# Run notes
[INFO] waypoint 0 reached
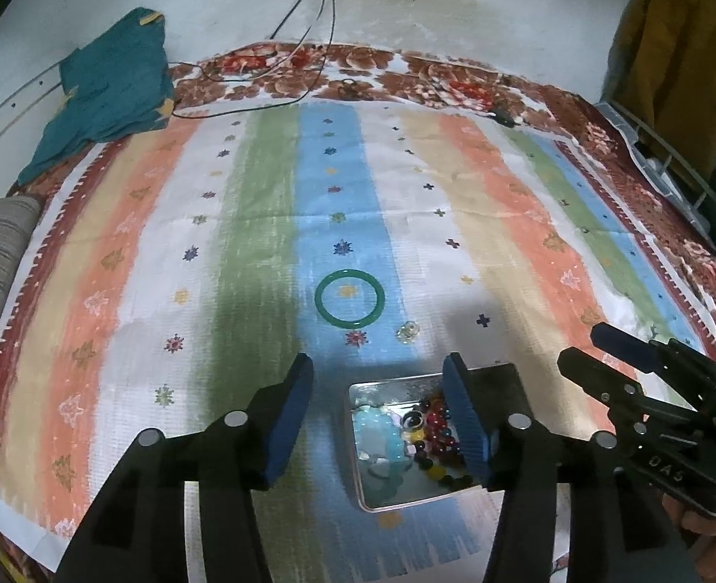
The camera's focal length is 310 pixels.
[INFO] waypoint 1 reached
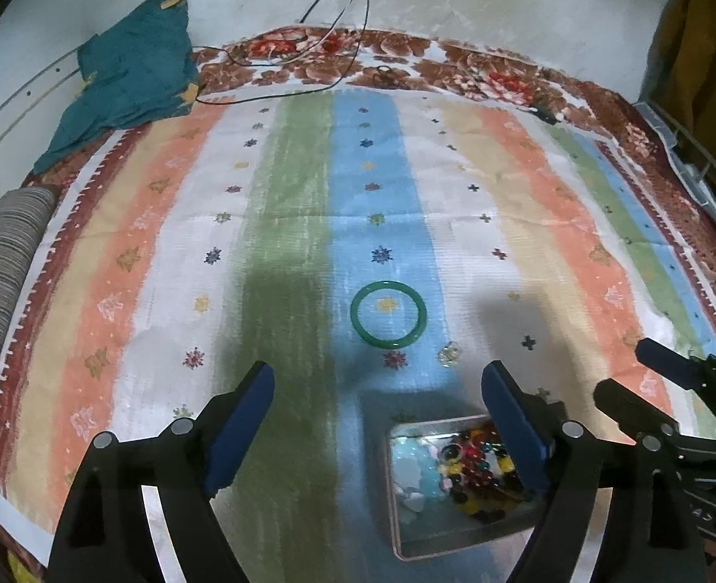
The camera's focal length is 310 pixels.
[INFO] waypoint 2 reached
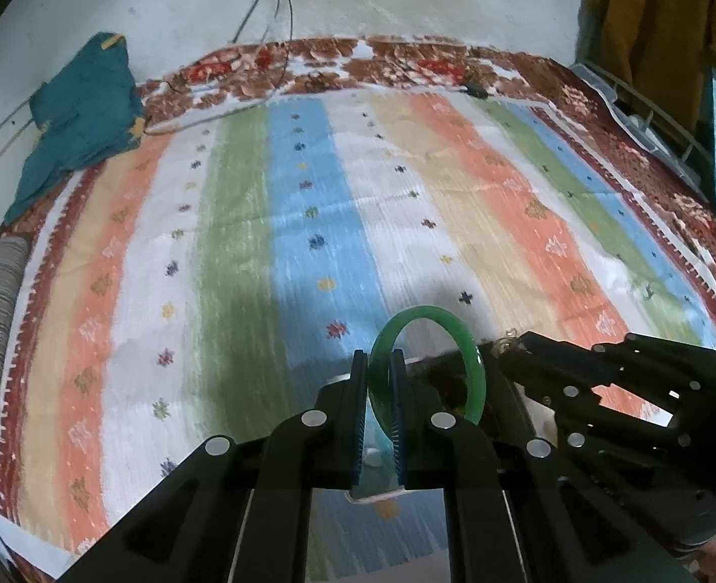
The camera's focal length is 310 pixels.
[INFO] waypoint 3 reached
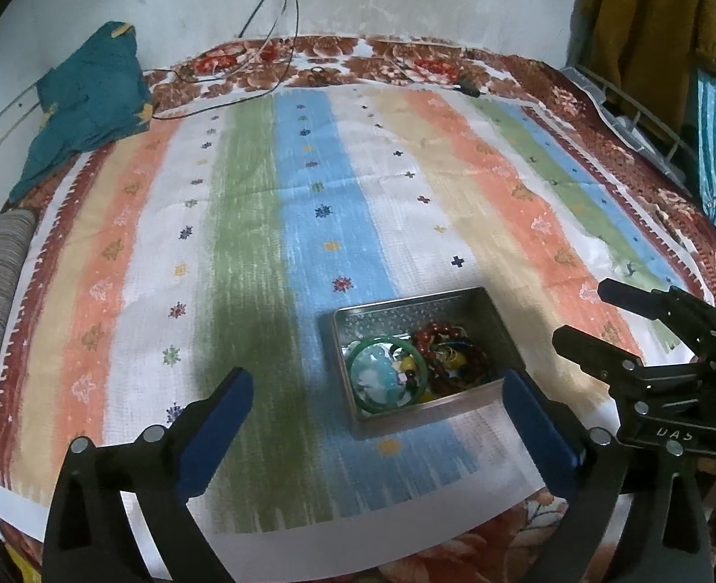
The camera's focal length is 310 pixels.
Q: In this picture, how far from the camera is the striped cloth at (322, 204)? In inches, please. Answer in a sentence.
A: The z-distance from the camera to the striped cloth at (322, 204) is 15.8 in.
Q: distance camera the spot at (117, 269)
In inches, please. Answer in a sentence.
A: Seen from the camera, the spot at (117, 269) lies at a depth of 12.5 in.
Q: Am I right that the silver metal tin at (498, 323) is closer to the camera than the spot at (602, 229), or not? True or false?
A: True
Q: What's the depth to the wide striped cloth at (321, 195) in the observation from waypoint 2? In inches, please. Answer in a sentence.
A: The range from the camera to the wide striped cloth at (321, 195) in the observation from waypoint 2 is 16.3 in.
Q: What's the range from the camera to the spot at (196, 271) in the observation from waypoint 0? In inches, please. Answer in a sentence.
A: The distance from the camera to the spot at (196, 271) in the observation from waypoint 0 is 12.6 in.
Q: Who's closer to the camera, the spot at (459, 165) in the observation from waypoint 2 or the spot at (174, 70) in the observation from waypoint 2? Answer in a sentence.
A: Between the spot at (459, 165) in the observation from waypoint 2 and the spot at (174, 70) in the observation from waypoint 2, the one that comes first in depth is the spot at (459, 165) in the observation from waypoint 2.
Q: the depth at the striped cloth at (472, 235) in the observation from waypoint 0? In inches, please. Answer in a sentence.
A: The striped cloth at (472, 235) in the observation from waypoint 0 has a depth from the camera of 15.7 in.
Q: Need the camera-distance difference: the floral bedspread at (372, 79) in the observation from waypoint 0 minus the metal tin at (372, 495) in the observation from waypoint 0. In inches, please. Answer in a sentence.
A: The range offset of the floral bedspread at (372, 79) in the observation from waypoint 0 beyond the metal tin at (372, 495) in the observation from waypoint 0 is 19.5 in.
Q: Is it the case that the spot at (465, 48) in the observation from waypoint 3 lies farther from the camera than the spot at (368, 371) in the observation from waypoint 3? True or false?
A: True
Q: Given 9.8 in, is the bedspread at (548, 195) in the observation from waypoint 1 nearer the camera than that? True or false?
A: False
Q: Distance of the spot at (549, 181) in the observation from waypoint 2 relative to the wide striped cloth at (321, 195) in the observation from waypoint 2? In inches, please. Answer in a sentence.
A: The distance from the wide striped cloth at (321, 195) in the observation from waypoint 2 to the spot at (549, 181) in the observation from waypoint 2 is 16.6 in.
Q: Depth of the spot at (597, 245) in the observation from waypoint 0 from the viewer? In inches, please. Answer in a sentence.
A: Judging by eye, the spot at (597, 245) in the observation from waypoint 0 is 17.6 in from the camera.
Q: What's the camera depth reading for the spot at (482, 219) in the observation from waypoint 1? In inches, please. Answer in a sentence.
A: The camera sees the spot at (482, 219) in the observation from waypoint 1 at a depth of 14.5 in.
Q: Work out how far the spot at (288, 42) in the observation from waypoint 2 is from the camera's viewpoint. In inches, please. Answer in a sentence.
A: Relative to the camera, the spot at (288, 42) in the observation from waypoint 2 sits at a depth of 27.6 in.
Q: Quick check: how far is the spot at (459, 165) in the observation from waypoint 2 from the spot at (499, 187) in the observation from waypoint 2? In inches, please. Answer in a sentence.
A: The 3D distance between the spot at (459, 165) in the observation from waypoint 2 and the spot at (499, 187) in the observation from waypoint 2 comes to 3.0 in.
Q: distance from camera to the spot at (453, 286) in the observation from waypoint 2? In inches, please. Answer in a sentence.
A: The spot at (453, 286) in the observation from waypoint 2 is at a depth of 13.1 in.
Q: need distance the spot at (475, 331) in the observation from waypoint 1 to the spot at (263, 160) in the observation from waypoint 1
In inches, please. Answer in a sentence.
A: The direct distance between the spot at (475, 331) in the observation from waypoint 1 and the spot at (263, 160) in the observation from waypoint 1 works out to 14.5 in.
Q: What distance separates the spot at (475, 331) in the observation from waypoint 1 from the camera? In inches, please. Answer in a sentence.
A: The picture puts the spot at (475, 331) in the observation from waypoint 1 at a depth of 11.4 in.
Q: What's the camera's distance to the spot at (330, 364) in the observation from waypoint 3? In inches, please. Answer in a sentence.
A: In camera coordinates, the spot at (330, 364) in the observation from waypoint 3 has a depth of 11.0 in.
